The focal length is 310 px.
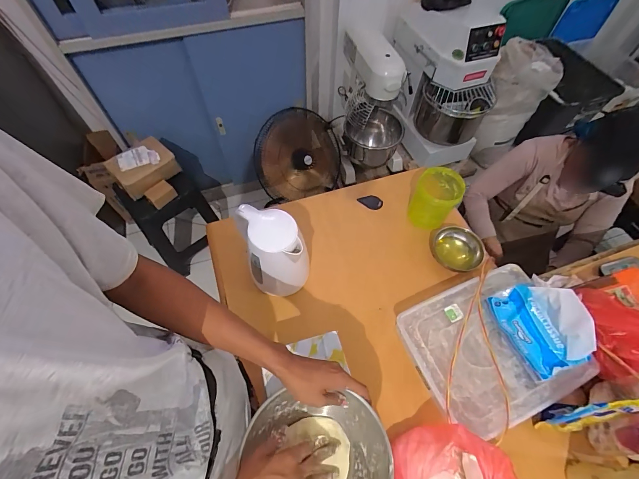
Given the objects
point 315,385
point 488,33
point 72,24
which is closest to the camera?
point 315,385

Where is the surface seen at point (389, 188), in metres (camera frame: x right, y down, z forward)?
(0.214, -0.157, 0.943)

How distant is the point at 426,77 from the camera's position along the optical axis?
1497 mm

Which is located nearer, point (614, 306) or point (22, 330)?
point (22, 330)

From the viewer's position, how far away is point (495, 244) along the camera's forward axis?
1.212 metres

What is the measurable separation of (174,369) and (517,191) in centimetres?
130.3

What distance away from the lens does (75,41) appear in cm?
103.0

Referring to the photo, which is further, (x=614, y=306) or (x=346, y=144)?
(x=346, y=144)

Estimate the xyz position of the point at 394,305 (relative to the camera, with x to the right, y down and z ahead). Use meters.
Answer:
(0.192, 0.171, 0.797)

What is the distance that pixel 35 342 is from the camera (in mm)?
193

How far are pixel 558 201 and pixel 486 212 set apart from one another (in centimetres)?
24.8

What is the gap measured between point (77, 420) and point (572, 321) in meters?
0.772

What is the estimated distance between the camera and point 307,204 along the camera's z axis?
94.0 cm

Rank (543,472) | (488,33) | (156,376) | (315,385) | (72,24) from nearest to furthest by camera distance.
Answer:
(156,376)
(315,385)
(543,472)
(72,24)
(488,33)

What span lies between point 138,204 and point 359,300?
3.244 feet

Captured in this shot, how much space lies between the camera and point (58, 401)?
208 mm

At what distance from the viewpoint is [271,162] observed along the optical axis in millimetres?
1606

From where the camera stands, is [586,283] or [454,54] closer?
[586,283]

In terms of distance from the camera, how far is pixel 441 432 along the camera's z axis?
1.896 ft

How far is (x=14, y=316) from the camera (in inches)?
7.26

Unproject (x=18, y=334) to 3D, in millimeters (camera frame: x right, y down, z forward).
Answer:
(-179, 56, 184)

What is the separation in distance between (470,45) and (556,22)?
121.6 centimetres

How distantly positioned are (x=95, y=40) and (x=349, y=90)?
1.066m
